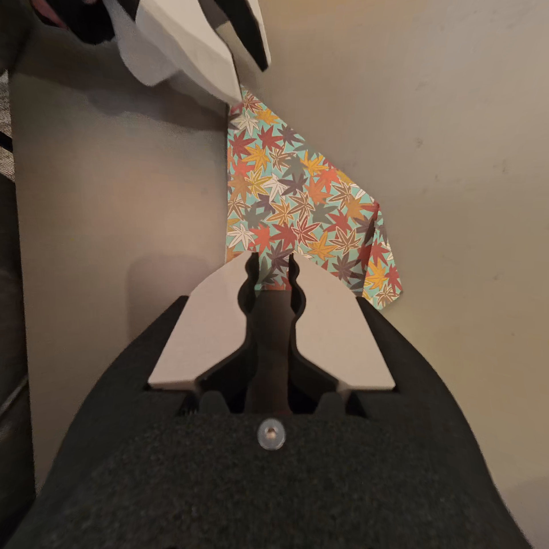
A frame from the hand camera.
the spot at pixel 169,255 depth from viewpoint	15 centimeters.
nearer of the spot at pixel 157,11 and the spot at pixel 284,34	The spot at pixel 157,11.
the spot at pixel 401,326 depth	14 centimeters.
measured depth of the spot at pixel 92,270	15 centimeters.
direct distance the spot at pixel 236,230–the spot at pixel 284,34	16 centimeters.
sensor-to-spot at pixel 409,65 distance	17 centimeters.
camera-to-spot at pixel 236,230 distance	15 centimeters.
